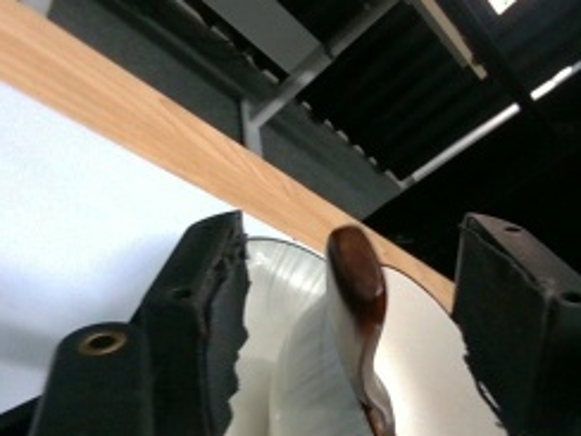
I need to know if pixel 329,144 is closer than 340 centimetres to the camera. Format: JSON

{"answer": true}

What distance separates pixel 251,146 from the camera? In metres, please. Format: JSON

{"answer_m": 1.665}

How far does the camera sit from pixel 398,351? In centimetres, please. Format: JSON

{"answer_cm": 21.5}

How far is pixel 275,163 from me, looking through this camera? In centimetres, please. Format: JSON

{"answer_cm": 180.9}

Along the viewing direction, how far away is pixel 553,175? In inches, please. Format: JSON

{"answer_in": 51.4}

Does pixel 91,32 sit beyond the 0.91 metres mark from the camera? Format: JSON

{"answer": true}

